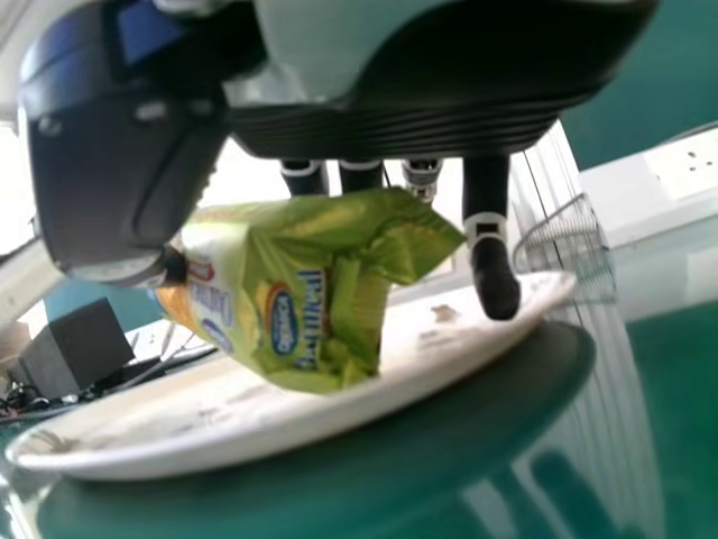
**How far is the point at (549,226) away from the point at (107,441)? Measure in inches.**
Approximately 19 inches.

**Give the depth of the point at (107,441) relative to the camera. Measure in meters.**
Approximately 0.17 meters.

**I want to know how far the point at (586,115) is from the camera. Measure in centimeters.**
Approximately 50 centimeters.

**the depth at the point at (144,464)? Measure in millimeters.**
Approximately 86 millimeters.

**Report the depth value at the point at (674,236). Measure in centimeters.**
Approximately 34 centimeters.

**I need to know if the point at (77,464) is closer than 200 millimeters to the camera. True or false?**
True.

